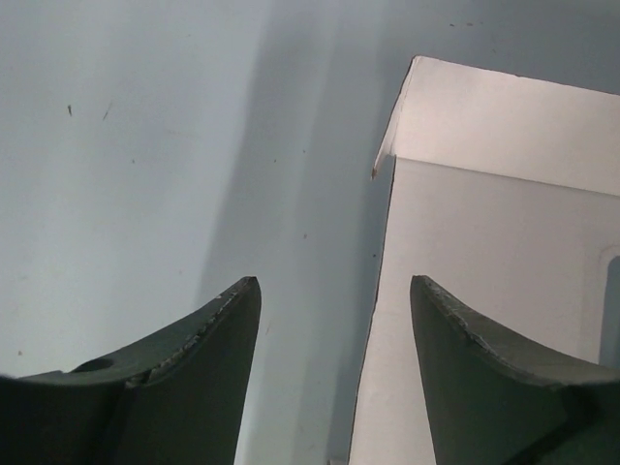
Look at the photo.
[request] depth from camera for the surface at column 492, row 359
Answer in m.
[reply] 0.072 m
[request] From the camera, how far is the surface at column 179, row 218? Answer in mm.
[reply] 280 mm
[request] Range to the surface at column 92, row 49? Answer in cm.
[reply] 27.5 cm
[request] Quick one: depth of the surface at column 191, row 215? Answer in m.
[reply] 0.280 m
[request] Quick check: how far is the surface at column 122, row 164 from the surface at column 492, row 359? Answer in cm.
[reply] 26.6 cm
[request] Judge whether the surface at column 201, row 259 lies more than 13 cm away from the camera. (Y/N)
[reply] Y
